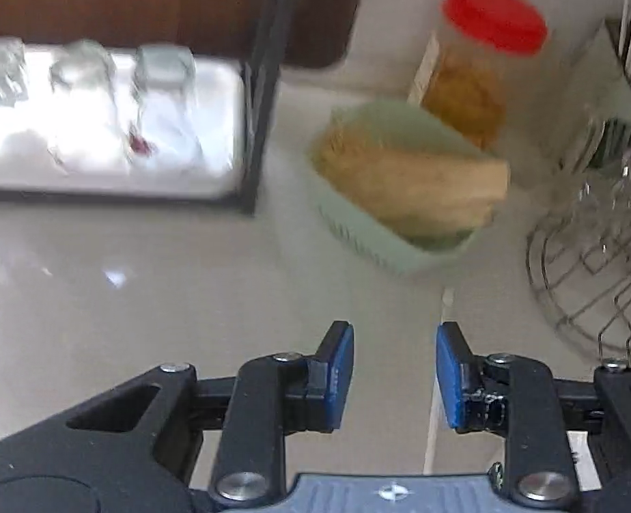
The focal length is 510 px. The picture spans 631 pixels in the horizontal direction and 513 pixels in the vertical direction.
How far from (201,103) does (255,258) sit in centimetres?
16.1

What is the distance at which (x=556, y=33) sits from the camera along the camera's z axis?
441 millimetres

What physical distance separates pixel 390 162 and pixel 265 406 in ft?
1.009

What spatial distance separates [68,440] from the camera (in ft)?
0.229

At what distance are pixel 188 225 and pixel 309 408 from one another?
30.2 cm

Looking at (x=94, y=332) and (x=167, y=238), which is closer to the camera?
(x=94, y=332)

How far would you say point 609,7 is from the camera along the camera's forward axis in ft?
1.360

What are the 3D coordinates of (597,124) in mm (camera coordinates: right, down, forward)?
(237, -111, 378)

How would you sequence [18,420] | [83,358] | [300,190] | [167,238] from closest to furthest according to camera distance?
[18,420] → [83,358] → [167,238] → [300,190]

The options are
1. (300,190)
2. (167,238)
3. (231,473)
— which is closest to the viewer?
(231,473)

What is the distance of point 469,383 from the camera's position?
97mm

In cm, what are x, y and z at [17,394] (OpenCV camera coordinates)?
(-19.3, 9.0, 27.9)

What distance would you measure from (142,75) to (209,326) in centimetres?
18.1

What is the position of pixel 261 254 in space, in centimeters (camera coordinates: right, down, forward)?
(-4.0, -0.1, 38.0)

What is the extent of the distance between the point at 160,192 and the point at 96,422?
30.7cm

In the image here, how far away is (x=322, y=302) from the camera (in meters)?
0.367

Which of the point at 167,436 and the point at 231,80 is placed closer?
the point at 167,436

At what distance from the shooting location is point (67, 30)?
0.331 metres

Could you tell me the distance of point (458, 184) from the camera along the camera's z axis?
0.353m

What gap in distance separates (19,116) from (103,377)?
232 millimetres

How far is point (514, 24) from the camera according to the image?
1.153 feet

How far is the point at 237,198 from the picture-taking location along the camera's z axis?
388 mm

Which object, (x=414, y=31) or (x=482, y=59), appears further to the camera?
(x=414, y=31)
